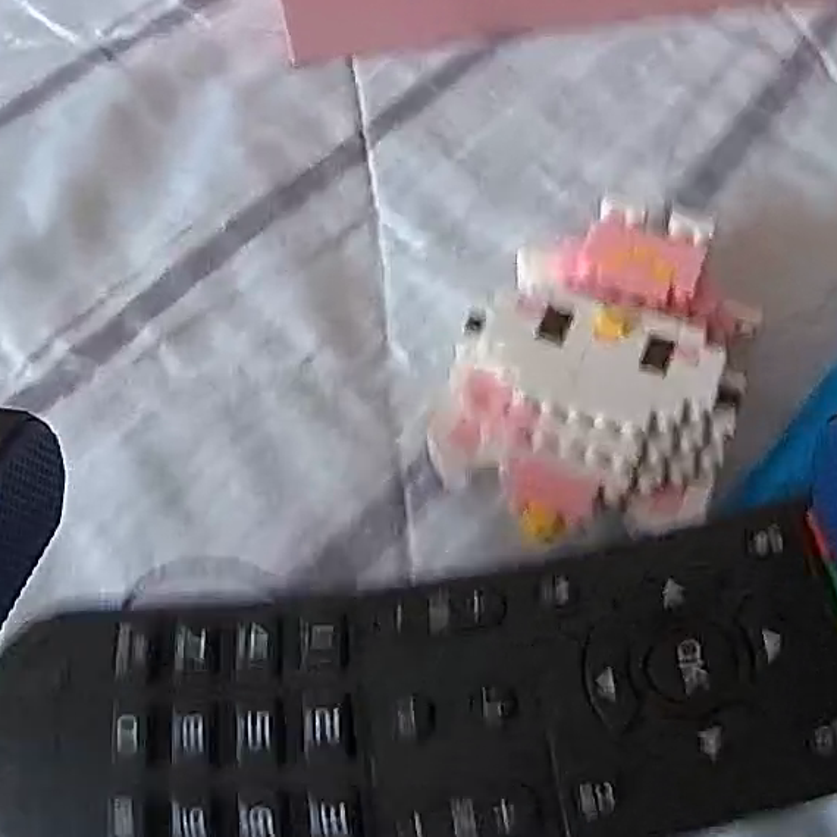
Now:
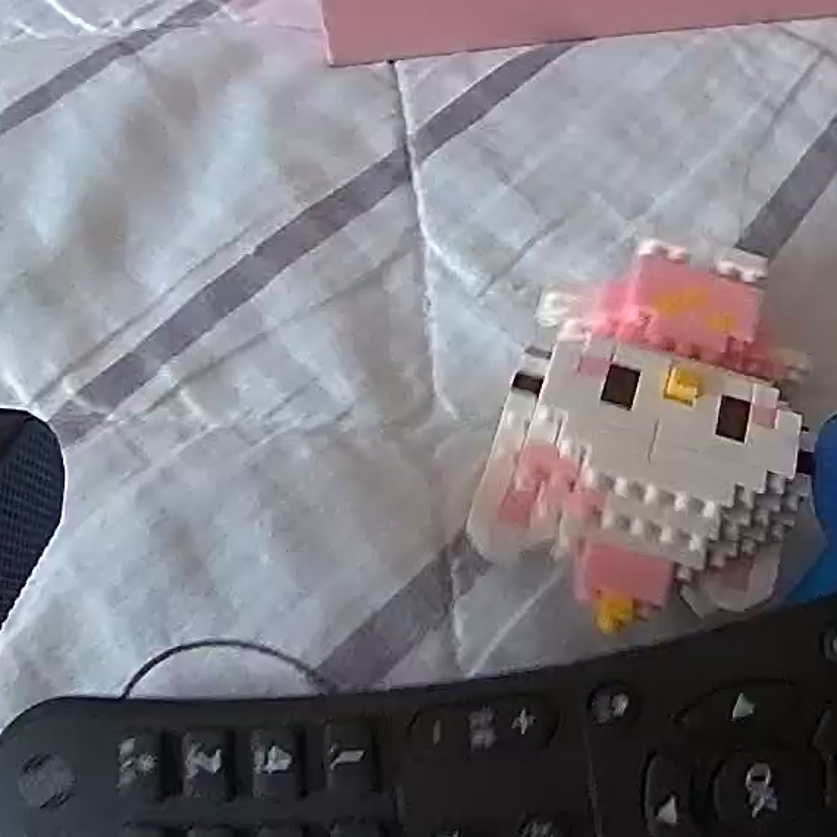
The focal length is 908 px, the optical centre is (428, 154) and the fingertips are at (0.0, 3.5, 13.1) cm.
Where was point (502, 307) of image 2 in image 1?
[449, 266]
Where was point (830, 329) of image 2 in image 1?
[757, 281]
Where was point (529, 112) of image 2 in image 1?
[472, 98]
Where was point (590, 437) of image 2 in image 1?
[520, 364]
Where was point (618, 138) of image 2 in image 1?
[553, 118]
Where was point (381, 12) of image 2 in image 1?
[338, 12]
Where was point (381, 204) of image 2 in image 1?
[339, 182]
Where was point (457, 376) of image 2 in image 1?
[408, 327]
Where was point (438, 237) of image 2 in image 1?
[390, 208]
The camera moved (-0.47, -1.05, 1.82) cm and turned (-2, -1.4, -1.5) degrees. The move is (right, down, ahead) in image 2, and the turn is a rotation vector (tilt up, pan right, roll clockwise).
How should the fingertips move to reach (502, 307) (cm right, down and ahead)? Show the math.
Same point in image 1: (449, 266)
Lens distortion: small
With the camera's turn undone = (449, 266) rotated by (2, 1.4, 1.5) degrees = (469, 235)
Disparity in y = 235 − 307 = -72 px
Pixels from centre = 235 − 154 = 81 px
Depth = (focal length × move down − pixels from centre × move ahead) / disparity = (908 × (-1.05) − 81 × 1.82) / (-72) = (-953.4 − 147.42) / (-72) = -1100.82 / (-72) = 15.3 cm
Right of the camera = (x − centre x) × depth / focal length = (502 − 428) × 15.3 / 908 = 1.2 cm
Down from the camera = (y − centre y) × depth / focal length = (307 − 154) × 15.3 / 908 = 2.6 cm
From the fingertips = (right, down, depth) − fingertips = (1.2, 2.6, 15.3) − (0.0, 3.5, 13.1) = (1.2, -0.9, 2.2) cm
Would the fingertips close on that exact spot? no
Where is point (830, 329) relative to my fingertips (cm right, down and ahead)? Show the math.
Same point in image 1: (757, 281)
Lens distortion: too large to triangulate
Depth by eye ≈ 13.7 cm
Right of the camera ≈ 6.6 cm
Down from the camera ≈ 2.9 cm
From the fingertips = (right, down, depth) − fingertips = (6.6, 2.9, 13.7) − (0.0, 3.5, 13.1) = (6.6, -0.6, 0.6) cm
Would the fingertips close on that exact spot? no
